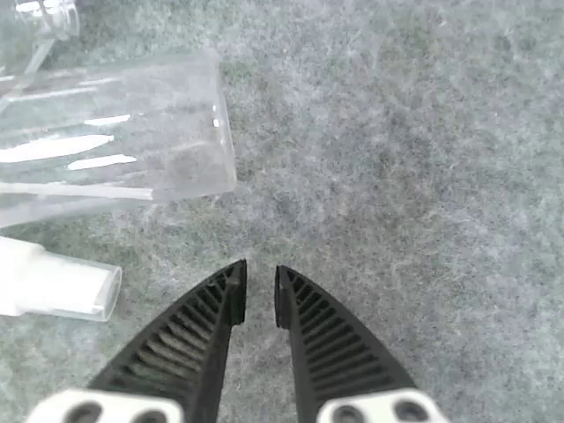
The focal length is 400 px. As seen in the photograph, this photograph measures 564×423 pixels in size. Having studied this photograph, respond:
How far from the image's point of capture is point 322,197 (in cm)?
16.9

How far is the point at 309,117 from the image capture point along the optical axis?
0.562ft

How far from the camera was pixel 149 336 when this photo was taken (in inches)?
3.69

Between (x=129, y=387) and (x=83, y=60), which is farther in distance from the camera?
(x=83, y=60)

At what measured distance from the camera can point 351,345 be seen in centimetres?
9.9

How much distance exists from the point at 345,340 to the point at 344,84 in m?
0.115

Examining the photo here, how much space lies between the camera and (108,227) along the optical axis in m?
0.153

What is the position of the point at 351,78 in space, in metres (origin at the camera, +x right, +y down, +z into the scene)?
(0.027, -0.059, 0.175)

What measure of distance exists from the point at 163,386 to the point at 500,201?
6.28 inches

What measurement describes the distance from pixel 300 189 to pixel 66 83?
100 mm

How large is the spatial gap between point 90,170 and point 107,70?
40 mm

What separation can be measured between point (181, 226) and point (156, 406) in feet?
0.317

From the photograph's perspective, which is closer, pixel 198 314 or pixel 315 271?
pixel 198 314

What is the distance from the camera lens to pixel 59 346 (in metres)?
0.151

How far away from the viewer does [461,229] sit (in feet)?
0.574

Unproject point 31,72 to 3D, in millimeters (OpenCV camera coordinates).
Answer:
(-100, -54, 154)

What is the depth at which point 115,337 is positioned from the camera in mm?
153

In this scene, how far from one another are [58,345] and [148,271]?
42mm

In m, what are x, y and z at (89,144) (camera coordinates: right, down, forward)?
(-0.076, -0.026, 0.151)

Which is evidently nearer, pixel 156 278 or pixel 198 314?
pixel 198 314

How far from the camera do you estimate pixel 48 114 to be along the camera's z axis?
0.493 feet

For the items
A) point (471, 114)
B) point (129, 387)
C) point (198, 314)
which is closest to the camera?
point (129, 387)

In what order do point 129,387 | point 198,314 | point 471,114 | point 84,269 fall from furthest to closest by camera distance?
1. point 471,114
2. point 84,269
3. point 198,314
4. point 129,387
